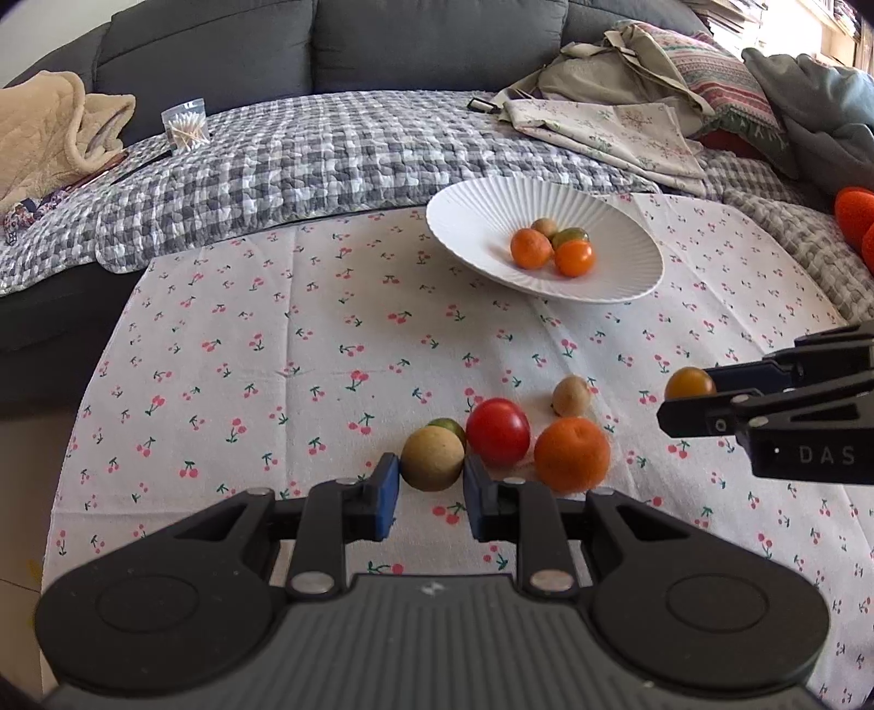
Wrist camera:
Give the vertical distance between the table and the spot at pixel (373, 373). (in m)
0.000
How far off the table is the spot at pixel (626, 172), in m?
0.035
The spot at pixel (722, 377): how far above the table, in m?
0.081
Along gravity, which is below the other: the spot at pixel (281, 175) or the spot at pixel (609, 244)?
spot at pixel (609, 244)
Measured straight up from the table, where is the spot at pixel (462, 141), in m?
0.054
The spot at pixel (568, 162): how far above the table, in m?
0.041
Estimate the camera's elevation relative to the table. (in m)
0.210
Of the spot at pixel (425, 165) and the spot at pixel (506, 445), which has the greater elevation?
spot at pixel (425, 165)
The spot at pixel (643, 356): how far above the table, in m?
0.000
